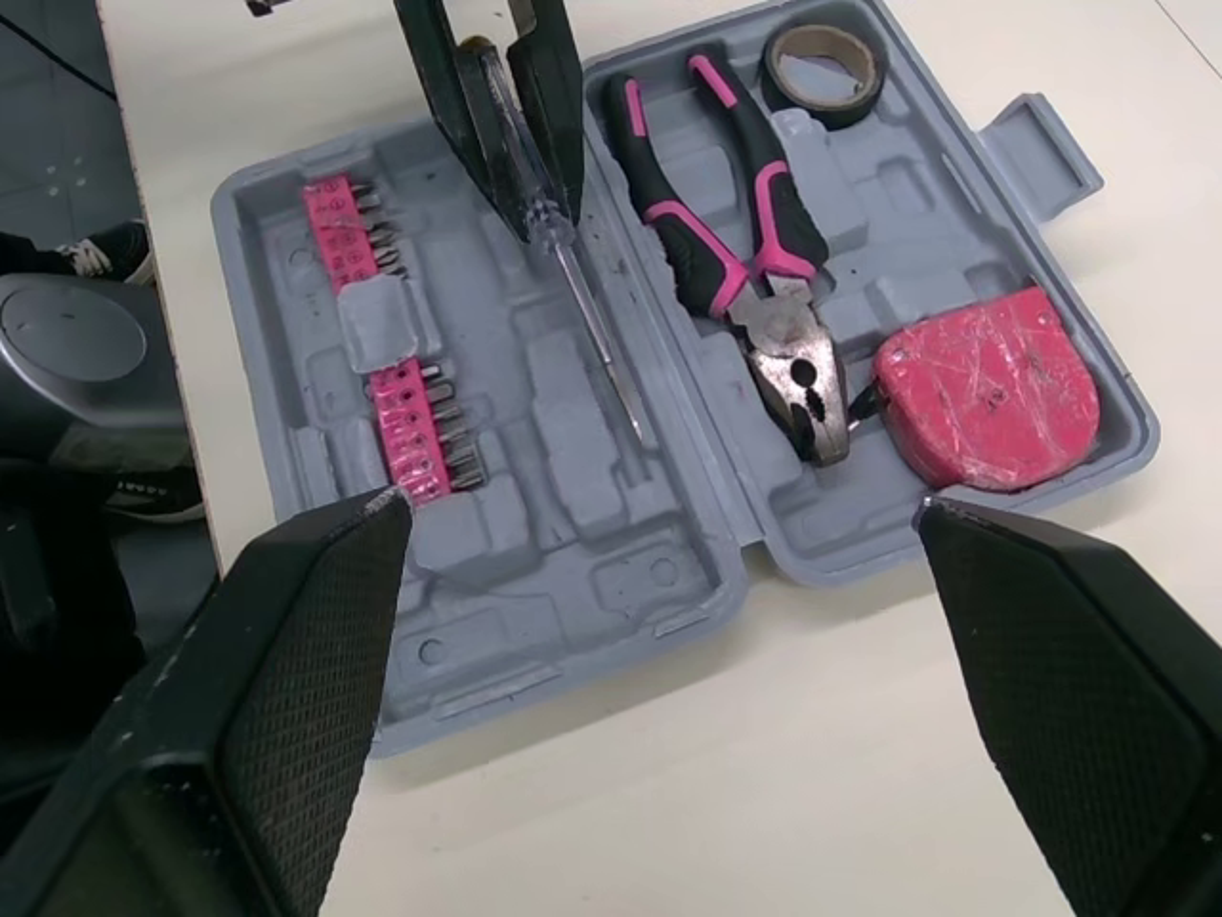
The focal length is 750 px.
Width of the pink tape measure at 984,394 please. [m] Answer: Probably around 0.058 metres.
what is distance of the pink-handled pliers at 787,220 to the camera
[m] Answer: Approximately 0.230 metres.
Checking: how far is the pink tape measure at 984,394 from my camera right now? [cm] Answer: Roughly 21.0 centimetres.
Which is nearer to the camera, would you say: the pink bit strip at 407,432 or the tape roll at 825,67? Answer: The pink bit strip, it seems.
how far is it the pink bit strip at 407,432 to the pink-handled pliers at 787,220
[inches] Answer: That's roughly 5.2 inches.
